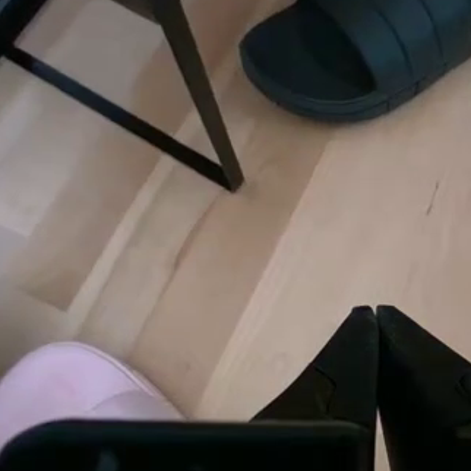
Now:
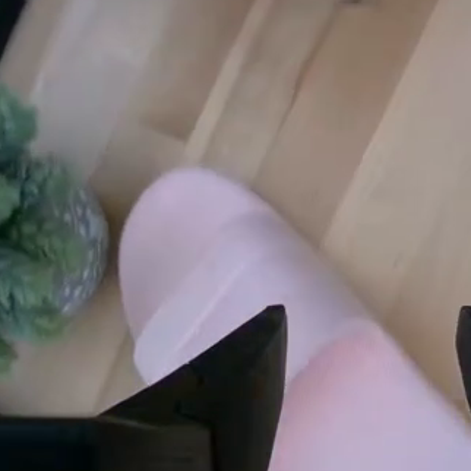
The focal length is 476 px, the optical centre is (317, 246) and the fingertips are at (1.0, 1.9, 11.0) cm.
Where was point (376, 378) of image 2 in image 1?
out of view
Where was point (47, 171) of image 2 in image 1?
out of view
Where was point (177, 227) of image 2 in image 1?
[45, 405]
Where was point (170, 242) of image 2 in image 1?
[35, 421]
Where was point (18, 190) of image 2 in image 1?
out of view
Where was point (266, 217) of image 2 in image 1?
[138, 393]
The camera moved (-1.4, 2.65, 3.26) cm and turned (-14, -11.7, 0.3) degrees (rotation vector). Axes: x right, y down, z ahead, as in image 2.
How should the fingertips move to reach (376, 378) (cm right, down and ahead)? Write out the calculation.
Match in image 1: out of view, so can't triangulate
Estimated depth ≈ 20.5 cm
Right of the camera = (x - centre x) · depth / focal length = (376 - 317) · 20.5 / 476 = 2.5 cm
Down from the camera = (y - centre y) · depth / focal length = (378 - 246) · 20.5 / 476 = 5.7 cm
Offset = (right, down, depth) - fingertips = (2.5, 5.7, 20.5) - (1.0, 1.9, 11.0) = (1.5, 3.8, 9.5) cm
If I closed now, would that point be between the fingertips? no
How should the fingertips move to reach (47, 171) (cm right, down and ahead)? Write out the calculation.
Match in image 1: out of view, so can't triangulate
Estimated depth ≈ 18.7 cm
Right of the camera = (x - centre x) · depth / focal length = (47 - 317) · 18.7 / 476 = -10.6 cm
Down from the camera = (y - centre y) · depth / focal length = (171 - 246) · 18.7 / 476 = -2.9 cm
Offset = (right, down, depth) - fingertips = (-10.6, -2.9, 18.7) - (1.0, 1.9, 11.0) = (-11.6, -4.8, 7.7) cm
If I closed now, would that point be between the fingertips? no
